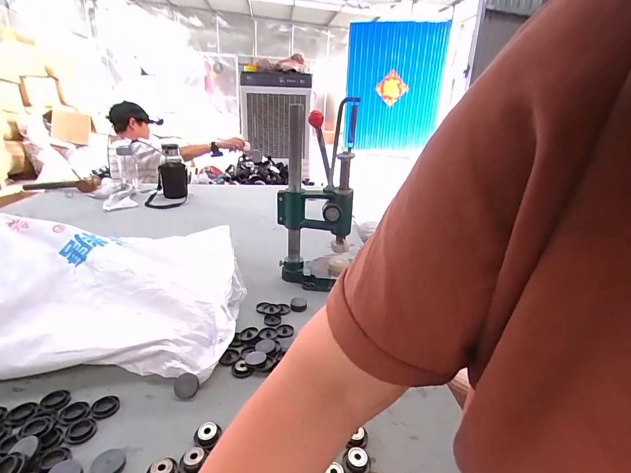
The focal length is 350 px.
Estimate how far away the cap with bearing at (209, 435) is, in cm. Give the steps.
Endpoints: (215, 423), (199, 446)
Physical size ≈ 3.4 cm
Apparent size = √((215 - 199)² + (446 - 423)²) = 28 px
Depth = focal length · physical size / apparent size = 350 · 3.4 / 28 = 42.5 cm
